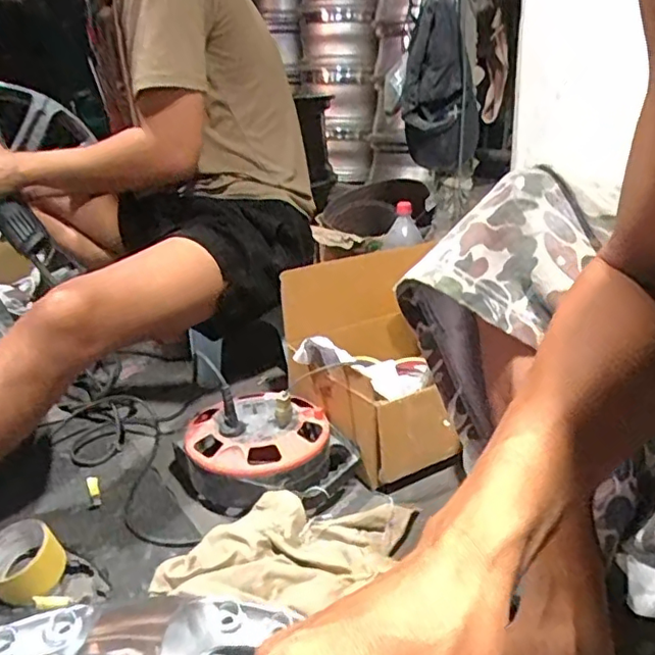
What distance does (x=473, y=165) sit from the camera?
1.13m

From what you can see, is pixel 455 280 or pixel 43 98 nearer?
pixel 455 280

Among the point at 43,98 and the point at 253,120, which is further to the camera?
the point at 43,98

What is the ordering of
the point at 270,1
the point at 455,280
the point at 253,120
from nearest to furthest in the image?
the point at 455,280, the point at 253,120, the point at 270,1

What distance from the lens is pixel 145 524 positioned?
800 mm

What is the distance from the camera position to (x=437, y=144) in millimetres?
1060

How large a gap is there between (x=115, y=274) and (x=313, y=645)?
68.4 centimetres

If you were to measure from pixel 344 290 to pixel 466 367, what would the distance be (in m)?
0.47

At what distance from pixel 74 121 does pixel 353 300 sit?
0.99 m

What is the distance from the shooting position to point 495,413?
526 millimetres

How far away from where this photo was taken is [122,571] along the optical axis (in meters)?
0.71

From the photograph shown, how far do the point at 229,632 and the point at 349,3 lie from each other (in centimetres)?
241.6

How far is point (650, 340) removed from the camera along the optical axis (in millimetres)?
314

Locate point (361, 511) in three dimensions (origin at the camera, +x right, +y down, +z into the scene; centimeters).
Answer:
(4.5, 24.4, 79.0)

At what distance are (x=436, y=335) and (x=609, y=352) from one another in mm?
290

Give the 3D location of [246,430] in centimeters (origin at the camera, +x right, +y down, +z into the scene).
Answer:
(-11.3, 14.2, 82.9)

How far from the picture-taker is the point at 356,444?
2.779 feet

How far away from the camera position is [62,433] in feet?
3.26

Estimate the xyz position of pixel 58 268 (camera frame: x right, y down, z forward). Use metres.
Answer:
(-0.759, -0.166, 1.686)

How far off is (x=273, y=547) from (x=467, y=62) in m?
0.84

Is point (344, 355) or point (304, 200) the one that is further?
point (304, 200)

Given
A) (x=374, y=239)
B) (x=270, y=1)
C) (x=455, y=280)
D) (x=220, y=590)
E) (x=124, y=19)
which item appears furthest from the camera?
(x=270, y=1)

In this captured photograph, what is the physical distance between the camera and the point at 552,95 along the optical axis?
37.30 inches
